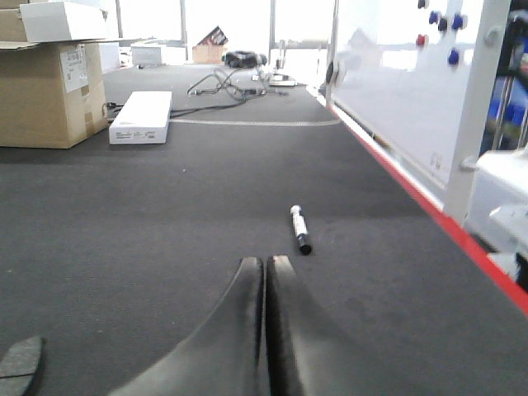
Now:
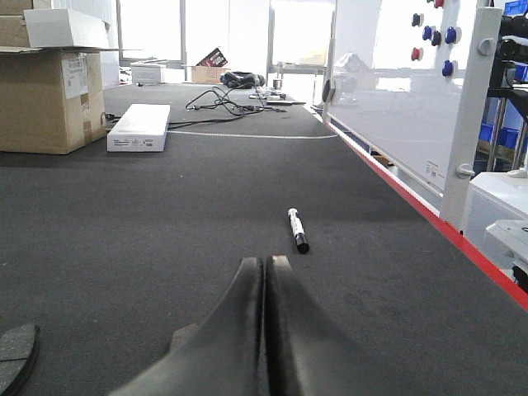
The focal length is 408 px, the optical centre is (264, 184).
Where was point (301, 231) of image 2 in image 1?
[304, 231]
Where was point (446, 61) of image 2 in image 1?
[452, 49]
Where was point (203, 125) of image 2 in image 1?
[205, 113]
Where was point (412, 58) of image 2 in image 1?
[418, 44]
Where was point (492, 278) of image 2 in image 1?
[494, 279]
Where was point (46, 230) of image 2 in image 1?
[50, 233]
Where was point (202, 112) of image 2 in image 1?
[204, 98]
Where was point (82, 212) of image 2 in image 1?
[85, 212]
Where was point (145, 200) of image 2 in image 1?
[148, 197]
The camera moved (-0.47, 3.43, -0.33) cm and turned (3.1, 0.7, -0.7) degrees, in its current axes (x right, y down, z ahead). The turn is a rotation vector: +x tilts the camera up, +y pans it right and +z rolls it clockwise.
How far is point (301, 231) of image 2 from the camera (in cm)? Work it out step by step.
Same point in image 1: (304, 231)
Lens distortion: small
Without the rotation = (304, 231) rotated by (-3.1, -0.7, 0.7) degrees = (299, 254)
Parallax in y = 254 - 231 = 23 px
Pixels from centre = 254 - 184 = 70 px
Depth = (focal length · move down - pixels from centre · move ahead) / parallax = (408 · 3.43 - 70 · (-0.33)) / 23 = (1399.44 - (-23.1)) / 23 = 1422.54 / 23 = 61.8 cm
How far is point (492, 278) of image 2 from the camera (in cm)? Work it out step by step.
Same point in image 1: (494, 279)
Lens distortion: small
Without the rotation = (494, 279) rotated by (-3.1, -0.7, 0.7) degrees = (489, 305)
Parallax in y = 305 - 278 = 27 px
Pixels from centre = 305 - 184 = 121 px
Depth = (focal length · move down - pixels from centre · move ahead) / parallax = (408 · 3.43 - 121 · (-0.33)) / 27 = (1399.44 - (-39.93)) / 27 = 1439.37 / 27 = 53.3 cm
